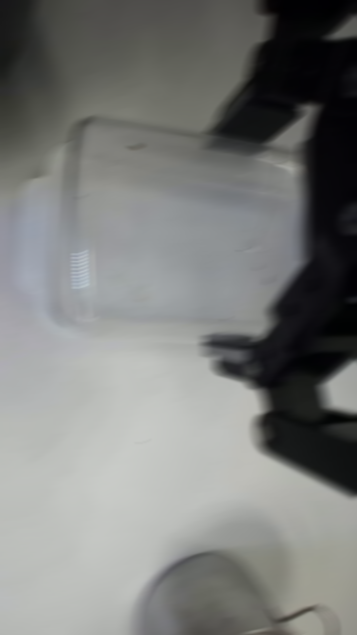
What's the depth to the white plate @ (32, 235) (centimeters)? 19.2
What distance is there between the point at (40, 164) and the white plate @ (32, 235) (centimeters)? 4.0
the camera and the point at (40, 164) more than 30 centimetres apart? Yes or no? No.
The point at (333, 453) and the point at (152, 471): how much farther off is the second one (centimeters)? 14.9
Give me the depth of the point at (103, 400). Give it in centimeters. 22.0
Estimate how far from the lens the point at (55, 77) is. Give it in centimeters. 19.6
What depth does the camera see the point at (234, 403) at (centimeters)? 24.5
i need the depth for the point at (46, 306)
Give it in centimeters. 20.3
